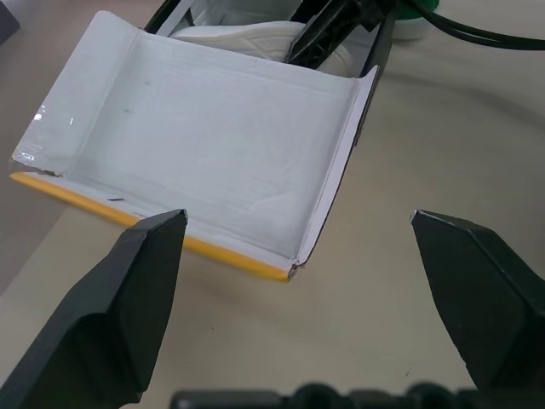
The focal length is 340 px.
What's the distance to the lid @ (213, 153) from the camera position in centimeters?

Looks like 21.6 cm.

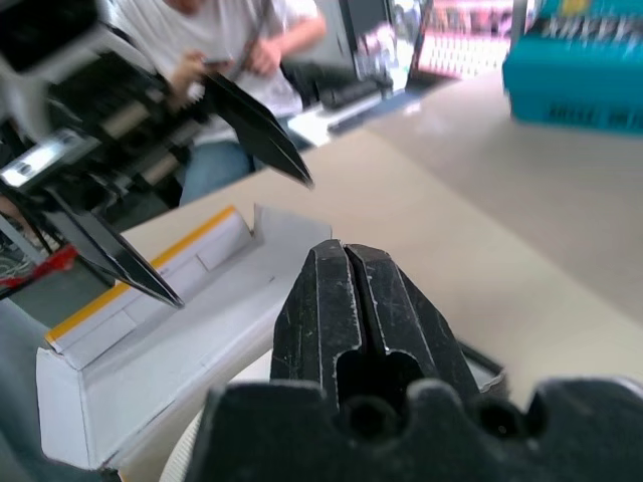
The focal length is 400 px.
What's the distance to point (460, 43) from the camera position in centimeters?

Looks like 78.9 cm.

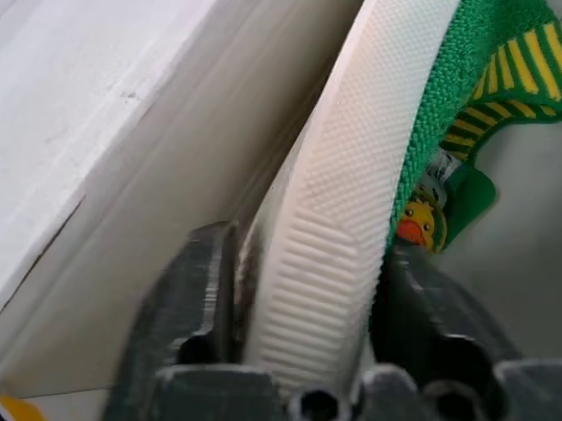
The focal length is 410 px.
What's the distance to point (205, 277) from the camera position in centimeters?

Looks like 6.6 cm.

